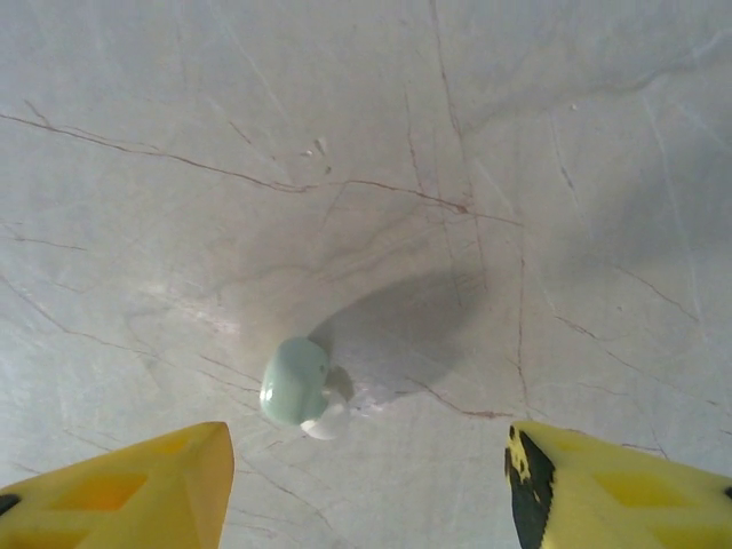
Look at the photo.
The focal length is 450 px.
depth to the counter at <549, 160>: 0.097 metres
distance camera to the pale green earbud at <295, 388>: 0.107 metres
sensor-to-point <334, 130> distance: 0.098 metres
